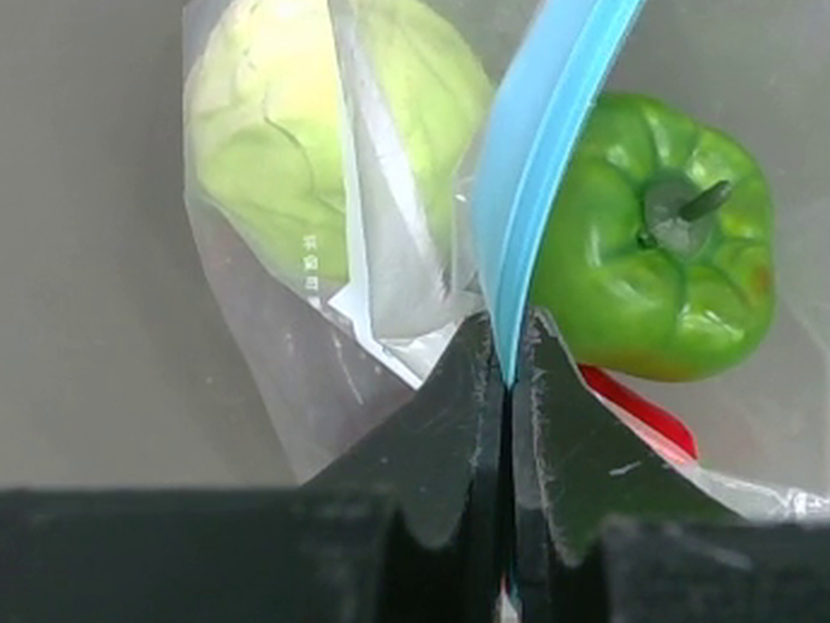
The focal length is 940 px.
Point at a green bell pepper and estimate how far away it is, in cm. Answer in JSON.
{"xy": [653, 275], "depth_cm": 23.9}
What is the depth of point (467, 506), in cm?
7.7
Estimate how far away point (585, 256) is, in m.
0.23
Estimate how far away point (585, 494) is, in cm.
8.0
